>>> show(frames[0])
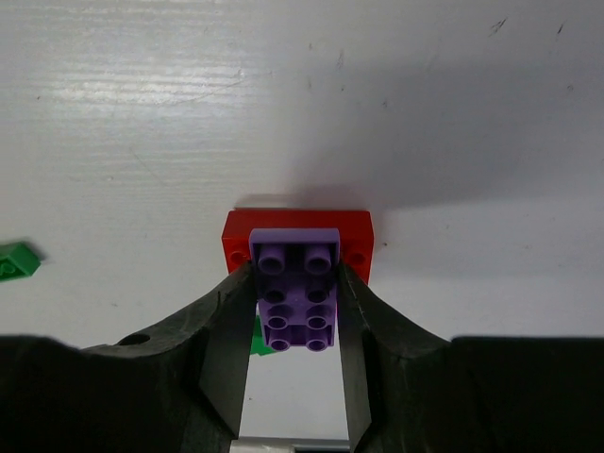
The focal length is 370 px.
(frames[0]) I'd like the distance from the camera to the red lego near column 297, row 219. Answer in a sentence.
The distance between the lens and the red lego near column 297, row 219 is 163 mm.

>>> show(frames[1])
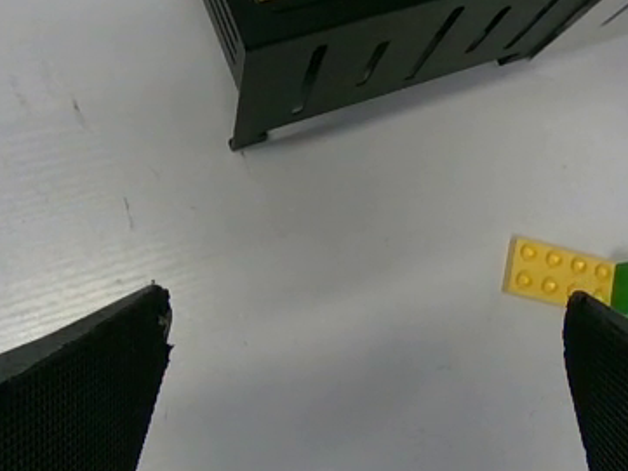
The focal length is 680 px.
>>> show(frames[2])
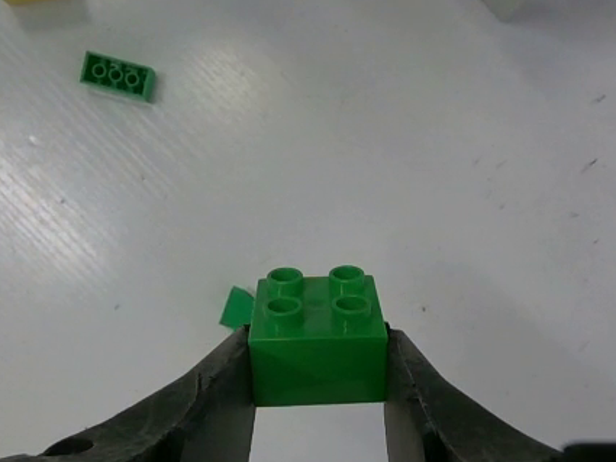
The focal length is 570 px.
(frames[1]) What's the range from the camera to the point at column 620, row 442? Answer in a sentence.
The scene depth at the point at column 620, row 442 is 107 mm.

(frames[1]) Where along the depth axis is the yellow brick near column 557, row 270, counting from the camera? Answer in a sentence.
The yellow brick near column 557, row 270 has a depth from the camera of 377 mm.

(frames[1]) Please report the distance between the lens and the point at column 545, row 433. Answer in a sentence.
The camera's distance to the point at column 545, row 433 comes out to 369 mm.

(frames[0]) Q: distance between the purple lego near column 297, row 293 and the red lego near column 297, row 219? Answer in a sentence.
The direct distance between the purple lego near column 297, row 293 and the red lego near column 297, row 219 works out to 33 mm.

